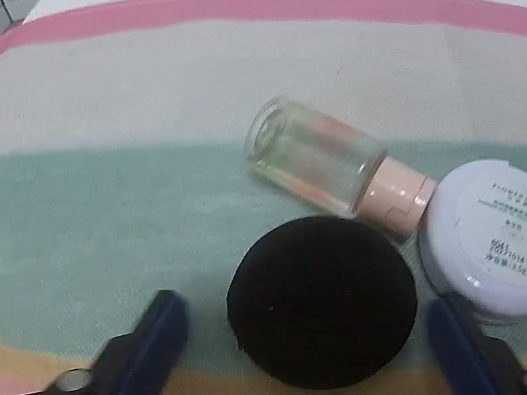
### If the arm swaps the places of the white compact and the black round sponge puff, which way does the black round sponge puff travel in the image, right or left?
right

### If the box drawn around the white compact is expanded until it covers the bottle at (302, 149) too, which vertical edge of the box stays where it was, the right or left one?
right

